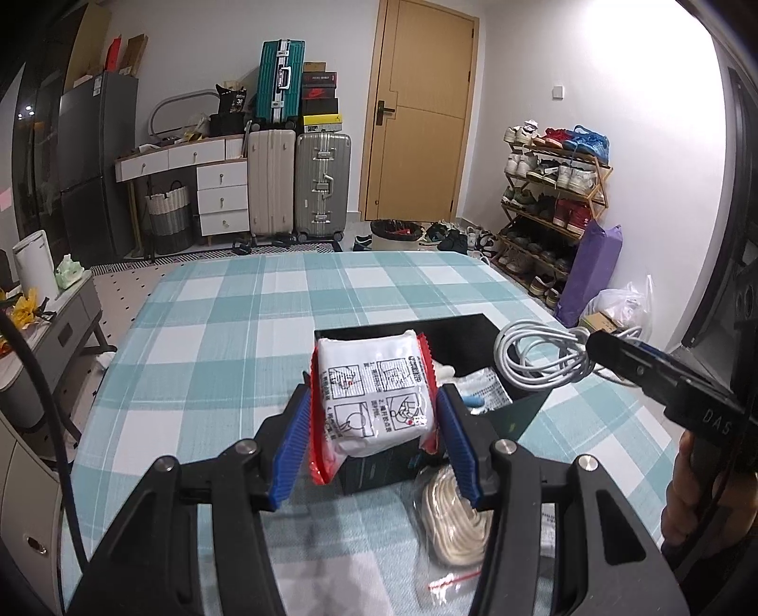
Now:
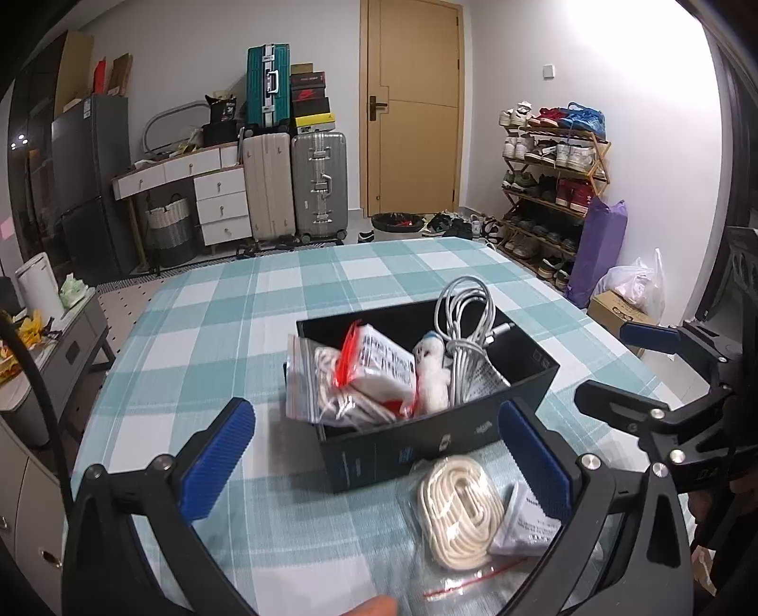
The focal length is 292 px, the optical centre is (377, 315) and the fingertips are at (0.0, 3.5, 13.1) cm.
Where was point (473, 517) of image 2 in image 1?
[471, 518]
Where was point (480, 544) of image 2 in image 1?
[477, 542]
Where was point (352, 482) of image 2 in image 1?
[364, 484]
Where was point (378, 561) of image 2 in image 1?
[386, 557]
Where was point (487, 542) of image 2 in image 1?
[483, 541]
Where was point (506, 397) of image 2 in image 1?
[509, 413]
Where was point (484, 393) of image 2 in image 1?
[490, 408]
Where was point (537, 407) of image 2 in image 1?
[530, 423]
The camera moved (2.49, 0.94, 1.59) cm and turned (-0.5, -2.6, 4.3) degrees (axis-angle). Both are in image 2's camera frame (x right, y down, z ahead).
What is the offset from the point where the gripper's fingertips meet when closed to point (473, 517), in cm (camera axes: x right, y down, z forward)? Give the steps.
Match in image 1: (471, 518)
Lens distortion: too large to triangulate
Estimated depth ~ 14.8 cm
Right of the camera ~ 6.2 cm
Down from the camera ~ 13.1 cm
Offset = (right, down, depth) - fingertips = (6.2, 13.1, 14.8) - (0.0, 3.5, 13.1) = (6.2, 9.6, 1.7) cm
Would closing now pinch that exact spot? no
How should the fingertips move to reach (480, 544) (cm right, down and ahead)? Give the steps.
Match in image 1: (477, 542)
Lens distortion: too large to triangulate
Estimated depth ~ 13.1 cm
Right of the camera ~ 6.4 cm
Down from the camera ~ 14.2 cm
Offset = (right, down, depth) - fingertips = (6.4, 14.2, 13.1) - (0.0, 3.5, 13.1) = (6.4, 10.7, 0.0) cm
Would closing now pinch that exact spot? no
